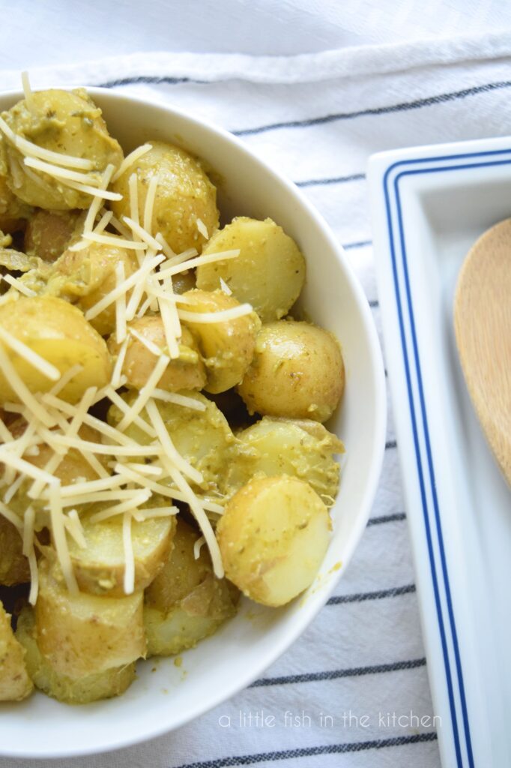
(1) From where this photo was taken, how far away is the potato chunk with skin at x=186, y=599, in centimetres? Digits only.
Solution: 35.6
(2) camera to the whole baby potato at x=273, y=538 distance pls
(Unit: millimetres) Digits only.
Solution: 341
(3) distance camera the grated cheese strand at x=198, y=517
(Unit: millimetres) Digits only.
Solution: 341
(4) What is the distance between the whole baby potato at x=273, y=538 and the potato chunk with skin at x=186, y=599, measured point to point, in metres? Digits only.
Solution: 0.037
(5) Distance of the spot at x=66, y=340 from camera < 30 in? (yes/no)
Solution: Yes.
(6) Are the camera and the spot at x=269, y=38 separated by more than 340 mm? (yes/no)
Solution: Yes.
